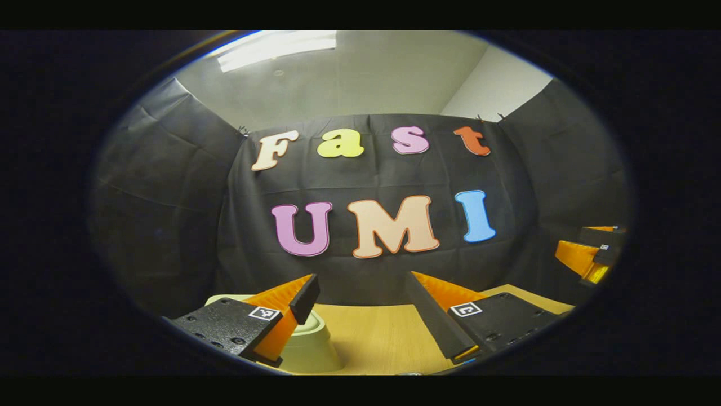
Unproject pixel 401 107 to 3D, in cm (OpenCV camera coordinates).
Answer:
(64.2, -171.5, 232.4)

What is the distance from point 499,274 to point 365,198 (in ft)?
2.63

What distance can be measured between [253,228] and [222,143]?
0.66m

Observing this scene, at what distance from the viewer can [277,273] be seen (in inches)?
30.16

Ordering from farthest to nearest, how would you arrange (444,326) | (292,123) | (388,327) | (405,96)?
1. (405,96)
2. (292,123)
3. (388,327)
4. (444,326)

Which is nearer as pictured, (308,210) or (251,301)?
(251,301)

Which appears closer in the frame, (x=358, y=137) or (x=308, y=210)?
(x=308, y=210)

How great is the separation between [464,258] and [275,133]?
4.496 feet

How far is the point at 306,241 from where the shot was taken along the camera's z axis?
0.76 meters

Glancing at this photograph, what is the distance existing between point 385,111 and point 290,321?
9.788 feet

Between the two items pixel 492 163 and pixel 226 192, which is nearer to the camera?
pixel 492 163

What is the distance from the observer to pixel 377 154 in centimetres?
86.6

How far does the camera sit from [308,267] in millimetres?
744

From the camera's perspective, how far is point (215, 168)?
2.500ft

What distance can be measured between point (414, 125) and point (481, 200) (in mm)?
597

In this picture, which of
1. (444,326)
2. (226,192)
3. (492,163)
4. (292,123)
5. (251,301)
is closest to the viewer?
(444,326)

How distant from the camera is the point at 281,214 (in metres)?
0.79

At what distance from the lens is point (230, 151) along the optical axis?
0.90m

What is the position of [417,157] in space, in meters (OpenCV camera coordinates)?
(0.278, -0.267, 0.815)

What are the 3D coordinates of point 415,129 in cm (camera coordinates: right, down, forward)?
(30.6, -47.4, 87.9)

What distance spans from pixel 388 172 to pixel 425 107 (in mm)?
2314

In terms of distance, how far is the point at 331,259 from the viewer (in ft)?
2.40

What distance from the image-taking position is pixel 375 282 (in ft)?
2.33
